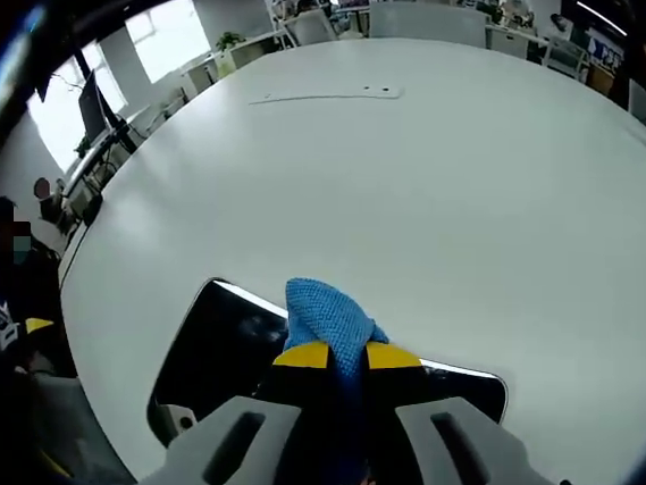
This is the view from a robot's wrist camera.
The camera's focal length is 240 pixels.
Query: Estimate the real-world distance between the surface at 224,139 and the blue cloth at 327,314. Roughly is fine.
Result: ~35 cm
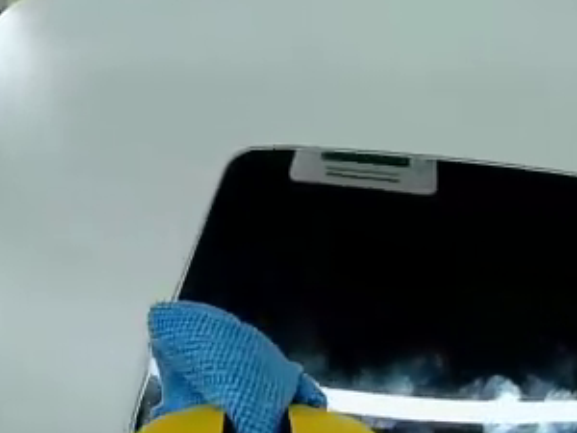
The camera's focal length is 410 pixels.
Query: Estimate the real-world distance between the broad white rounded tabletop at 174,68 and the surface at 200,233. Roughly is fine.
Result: ~17 cm
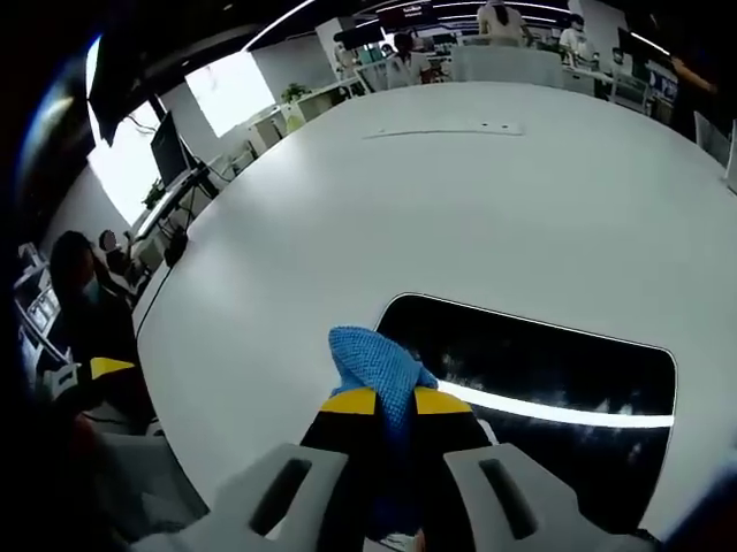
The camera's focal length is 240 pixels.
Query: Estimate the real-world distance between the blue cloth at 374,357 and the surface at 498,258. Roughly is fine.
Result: ~13 cm
